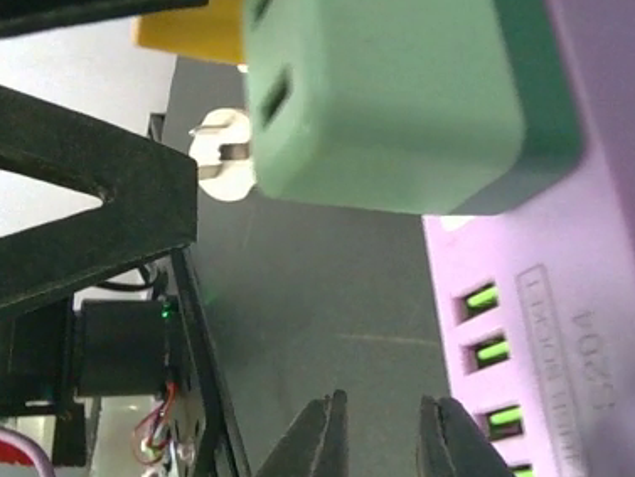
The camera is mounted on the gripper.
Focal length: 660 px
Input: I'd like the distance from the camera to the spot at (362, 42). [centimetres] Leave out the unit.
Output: 8.4
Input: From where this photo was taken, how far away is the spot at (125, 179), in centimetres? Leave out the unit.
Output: 11.4
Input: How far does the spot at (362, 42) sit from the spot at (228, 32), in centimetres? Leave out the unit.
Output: 4.6
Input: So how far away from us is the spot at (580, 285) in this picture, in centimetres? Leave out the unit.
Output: 9.6
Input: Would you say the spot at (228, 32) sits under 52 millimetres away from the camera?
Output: No.
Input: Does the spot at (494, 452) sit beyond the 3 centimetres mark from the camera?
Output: Yes.
